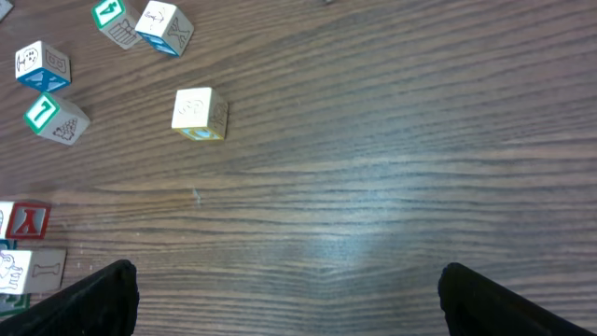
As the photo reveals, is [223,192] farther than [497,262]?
Yes

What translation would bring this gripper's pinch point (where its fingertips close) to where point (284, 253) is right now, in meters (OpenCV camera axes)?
(-0.007, 0.025, 0.114)

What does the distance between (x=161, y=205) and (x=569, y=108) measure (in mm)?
291

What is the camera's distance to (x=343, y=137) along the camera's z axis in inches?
8.60

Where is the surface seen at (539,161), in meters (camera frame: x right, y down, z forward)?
(0.151, -0.004, 0.185)

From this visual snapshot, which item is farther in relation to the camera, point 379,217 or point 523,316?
point 379,217

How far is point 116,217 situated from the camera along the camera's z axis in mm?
249

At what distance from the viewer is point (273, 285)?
0.675 feet

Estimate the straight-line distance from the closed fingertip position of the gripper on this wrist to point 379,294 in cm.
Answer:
11.7

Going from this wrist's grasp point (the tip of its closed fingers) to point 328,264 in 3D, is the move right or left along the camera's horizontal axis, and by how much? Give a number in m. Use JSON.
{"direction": "right", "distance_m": 0.022}

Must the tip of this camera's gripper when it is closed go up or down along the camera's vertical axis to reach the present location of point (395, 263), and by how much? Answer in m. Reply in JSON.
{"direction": "down", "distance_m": 0.026}

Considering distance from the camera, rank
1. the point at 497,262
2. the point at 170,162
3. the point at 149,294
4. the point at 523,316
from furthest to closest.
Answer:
the point at 170,162 → the point at 149,294 → the point at 497,262 → the point at 523,316

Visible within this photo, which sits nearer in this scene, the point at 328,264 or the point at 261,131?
the point at 328,264

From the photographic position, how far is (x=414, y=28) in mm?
225

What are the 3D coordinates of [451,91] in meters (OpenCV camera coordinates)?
(0.107, -0.052, 0.208)

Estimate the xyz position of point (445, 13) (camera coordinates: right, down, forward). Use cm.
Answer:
(11.1, -11.3, 22.2)

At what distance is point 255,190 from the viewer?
0.225 m

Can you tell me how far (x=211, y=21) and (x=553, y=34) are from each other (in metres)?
0.264

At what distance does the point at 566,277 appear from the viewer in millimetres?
168

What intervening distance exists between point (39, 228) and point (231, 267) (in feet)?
0.590

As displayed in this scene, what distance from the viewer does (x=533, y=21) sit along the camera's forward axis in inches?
8.10

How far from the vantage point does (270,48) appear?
0.252 meters

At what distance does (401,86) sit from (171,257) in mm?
213

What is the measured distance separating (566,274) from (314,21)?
0.787ft

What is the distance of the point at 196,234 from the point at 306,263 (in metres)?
0.087

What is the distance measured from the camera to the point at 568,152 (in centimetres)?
18.2

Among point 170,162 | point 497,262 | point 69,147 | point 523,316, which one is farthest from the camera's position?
point 69,147
